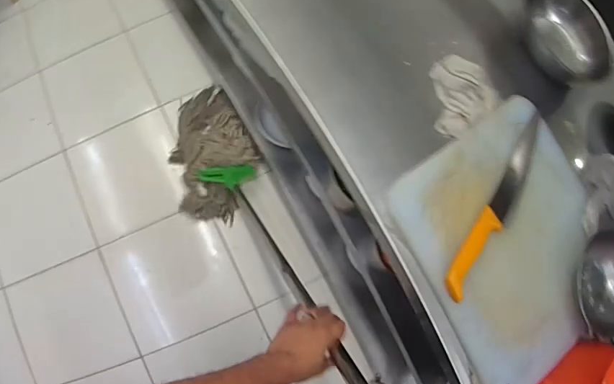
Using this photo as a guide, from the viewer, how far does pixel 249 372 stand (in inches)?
21.27

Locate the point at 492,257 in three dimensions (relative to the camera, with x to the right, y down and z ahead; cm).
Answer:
(27.8, 9.6, 60.7)

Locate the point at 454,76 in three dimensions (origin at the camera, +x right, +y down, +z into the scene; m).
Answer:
(0.254, -0.181, 0.692)

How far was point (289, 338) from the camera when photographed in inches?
24.27

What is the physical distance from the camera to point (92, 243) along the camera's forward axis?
1372mm

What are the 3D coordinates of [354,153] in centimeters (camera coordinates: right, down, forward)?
(7.2, -5.5, 66.0)

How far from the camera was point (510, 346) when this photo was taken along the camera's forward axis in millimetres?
584

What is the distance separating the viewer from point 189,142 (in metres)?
1.50

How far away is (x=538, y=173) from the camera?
652 mm

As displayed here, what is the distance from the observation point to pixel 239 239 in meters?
1.46

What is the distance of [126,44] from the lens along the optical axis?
1599 millimetres

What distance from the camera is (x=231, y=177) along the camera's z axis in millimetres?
1390

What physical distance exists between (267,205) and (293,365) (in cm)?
92.9
